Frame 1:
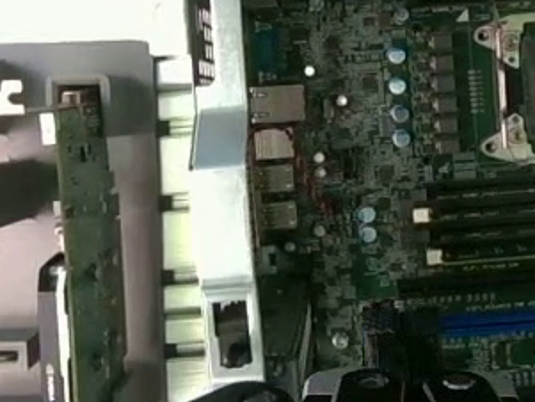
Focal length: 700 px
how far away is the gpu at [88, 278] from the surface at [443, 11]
20.8 centimetres
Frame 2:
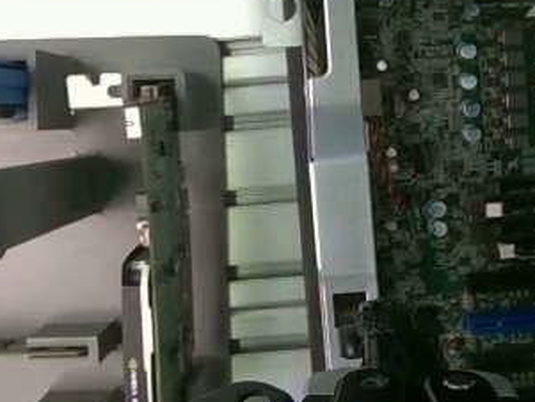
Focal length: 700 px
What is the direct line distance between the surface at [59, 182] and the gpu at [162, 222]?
5.2 centimetres
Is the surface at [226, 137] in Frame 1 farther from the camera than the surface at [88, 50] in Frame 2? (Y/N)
N
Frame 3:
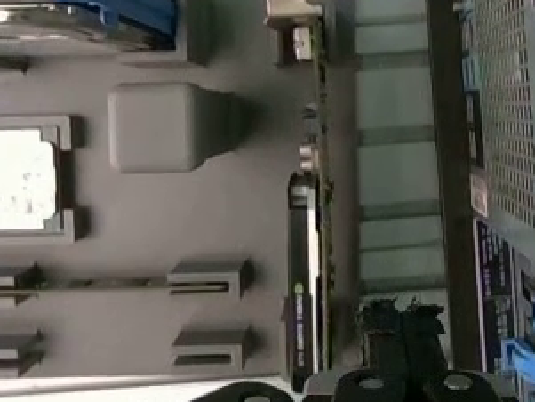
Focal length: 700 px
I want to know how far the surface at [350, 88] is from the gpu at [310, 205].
9.5 centimetres
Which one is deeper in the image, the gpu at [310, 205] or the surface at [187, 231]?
The surface at [187, 231]
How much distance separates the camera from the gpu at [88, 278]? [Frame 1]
32.6 centimetres
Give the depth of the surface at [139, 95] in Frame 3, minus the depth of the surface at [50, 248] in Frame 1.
-15.9 centimetres
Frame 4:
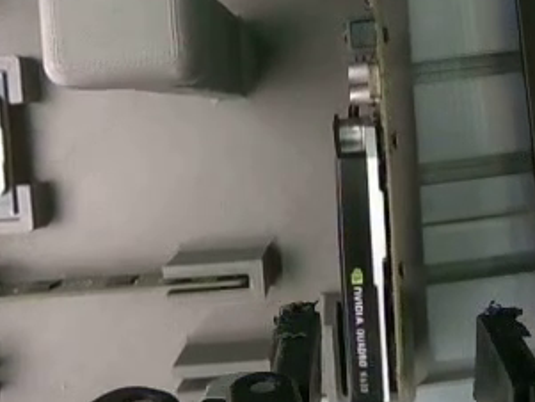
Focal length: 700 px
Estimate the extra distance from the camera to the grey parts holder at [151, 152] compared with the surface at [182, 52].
14.5 centimetres
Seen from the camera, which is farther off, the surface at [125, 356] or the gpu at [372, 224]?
The surface at [125, 356]
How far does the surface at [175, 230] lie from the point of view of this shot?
27.9 centimetres
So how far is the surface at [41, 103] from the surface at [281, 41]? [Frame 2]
16.9 centimetres
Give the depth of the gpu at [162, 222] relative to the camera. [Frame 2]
31.2 centimetres
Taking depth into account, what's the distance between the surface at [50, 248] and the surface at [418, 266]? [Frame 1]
19.2 centimetres
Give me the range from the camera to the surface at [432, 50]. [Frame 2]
33.7 centimetres
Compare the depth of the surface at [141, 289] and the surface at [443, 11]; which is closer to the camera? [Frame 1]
The surface at [443, 11]
